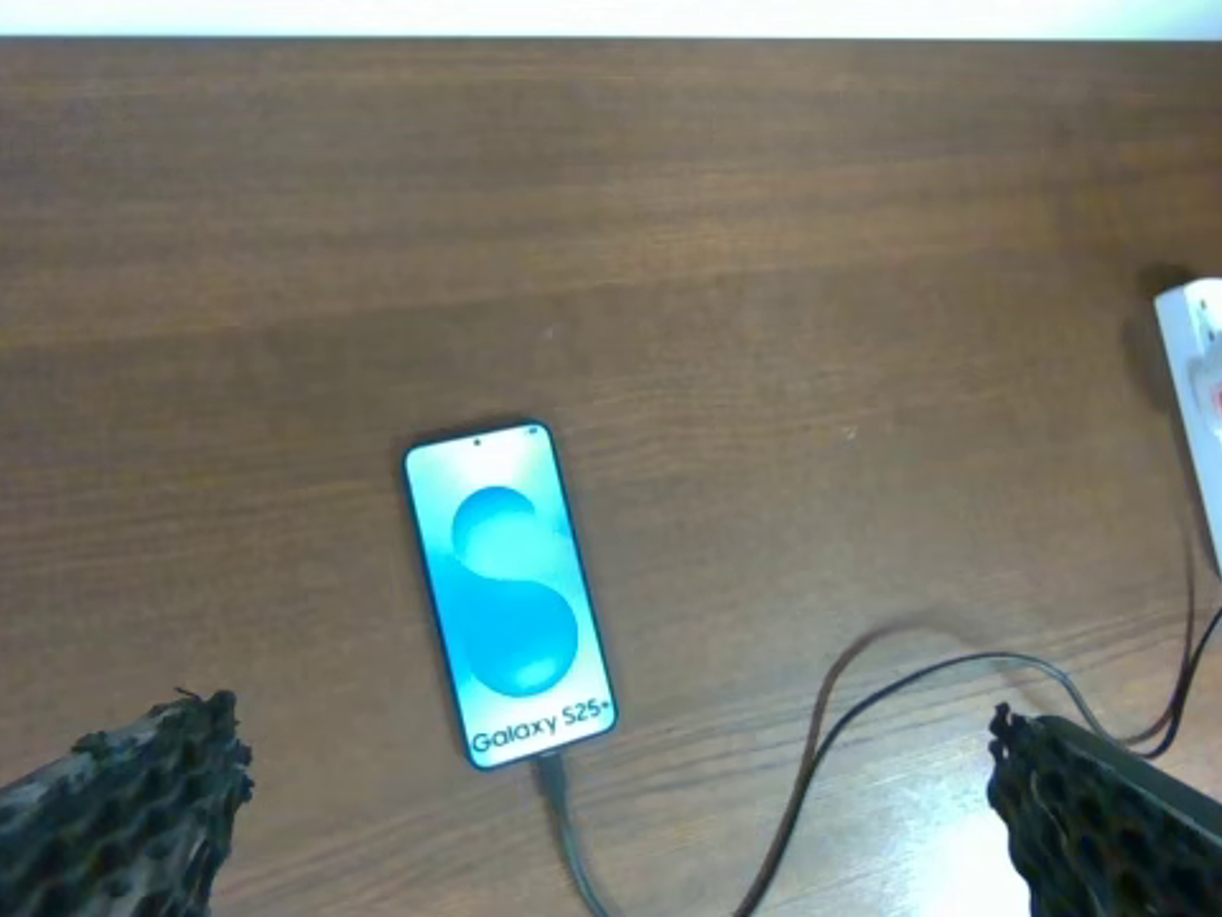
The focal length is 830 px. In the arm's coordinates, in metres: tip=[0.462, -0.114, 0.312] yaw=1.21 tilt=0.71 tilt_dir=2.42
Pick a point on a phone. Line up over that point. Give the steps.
Phone: pixel (523, 650)
Going straight down, the gripper lands at: (439, 654)
Error right in the picture: about 0.039 m
Error up in the picture: about 0.002 m
Picture right, in the arm's axes = (cos(yaw), sin(yaw)) = (cos(1.21), sin(1.21)) = (0.353, 0.936)
Picture up, in the arm's axes = (-sin(yaw), cos(yaw)) = (-0.936, 0.353)
Move = error right * picture right + error up * picture up = 0.039 * (0.353, 0.936) + 0.002 * (-0.936, 0.353) = (0.012, 0.037) m
Target = tip + move = (0.462, -0.114) + (0.012, 0.037) = (0.474, -0.077) m
Distance to move = sqrt(0.012^2 + 0.037^2) = 0.039 m
Lined up already (within 0.02 m)? 0.039 >= 0.02, so no
